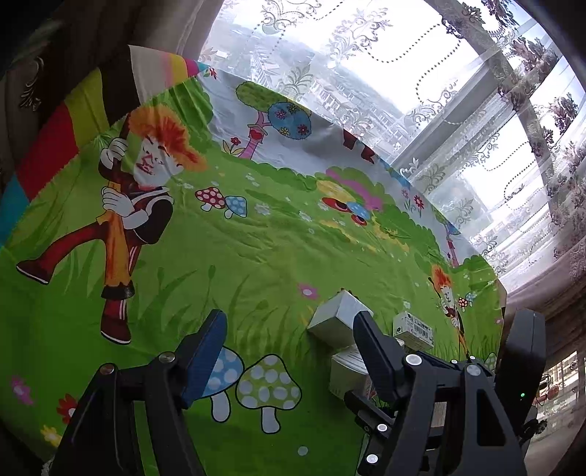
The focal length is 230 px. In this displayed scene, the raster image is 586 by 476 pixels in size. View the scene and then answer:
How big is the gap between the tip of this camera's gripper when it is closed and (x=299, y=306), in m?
0.09

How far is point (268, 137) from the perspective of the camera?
0.38 m

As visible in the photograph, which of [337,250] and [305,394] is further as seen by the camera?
[337,250]

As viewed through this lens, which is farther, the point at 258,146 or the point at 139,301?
the point at 258,146

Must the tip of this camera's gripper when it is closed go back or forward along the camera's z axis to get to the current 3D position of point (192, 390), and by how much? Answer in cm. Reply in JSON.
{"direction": "back", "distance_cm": 6.3}

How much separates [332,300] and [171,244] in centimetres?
16.1

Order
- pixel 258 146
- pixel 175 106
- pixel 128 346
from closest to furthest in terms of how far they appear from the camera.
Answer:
pixel 128 346 < pixel 175 106 < pixel 258 146

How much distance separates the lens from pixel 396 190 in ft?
1.63

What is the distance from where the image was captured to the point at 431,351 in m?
0.29

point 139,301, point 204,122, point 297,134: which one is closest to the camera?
point 139,301

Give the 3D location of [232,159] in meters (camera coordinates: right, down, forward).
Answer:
(-0.083, -0.139, 0.306)

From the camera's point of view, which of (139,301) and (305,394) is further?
(305,394)

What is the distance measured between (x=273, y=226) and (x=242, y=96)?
29.5 centimetres

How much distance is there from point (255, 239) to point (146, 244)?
11.5 cm

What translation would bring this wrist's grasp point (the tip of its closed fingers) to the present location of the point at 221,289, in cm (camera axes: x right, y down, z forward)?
(-5.9, -0.3, 6.3)

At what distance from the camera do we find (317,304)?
0.24 meters

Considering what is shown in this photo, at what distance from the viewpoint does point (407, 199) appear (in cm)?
51.3

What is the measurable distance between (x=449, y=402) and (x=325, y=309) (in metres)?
0.15

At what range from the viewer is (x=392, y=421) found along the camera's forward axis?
0.11 meters

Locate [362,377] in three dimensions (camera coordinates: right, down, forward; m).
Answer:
(0.058, 0.099, 0.153)

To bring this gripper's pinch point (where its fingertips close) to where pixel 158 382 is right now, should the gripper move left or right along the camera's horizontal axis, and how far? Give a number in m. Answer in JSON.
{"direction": "left", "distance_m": 0.045}

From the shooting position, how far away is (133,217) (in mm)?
179

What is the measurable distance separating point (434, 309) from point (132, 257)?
469 mm

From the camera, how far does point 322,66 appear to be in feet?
1.16

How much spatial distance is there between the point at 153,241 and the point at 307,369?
0.18m

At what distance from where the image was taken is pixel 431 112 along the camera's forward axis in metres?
0.43

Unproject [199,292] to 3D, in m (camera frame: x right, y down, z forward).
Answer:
(-0.077, 0.033, 0.182)
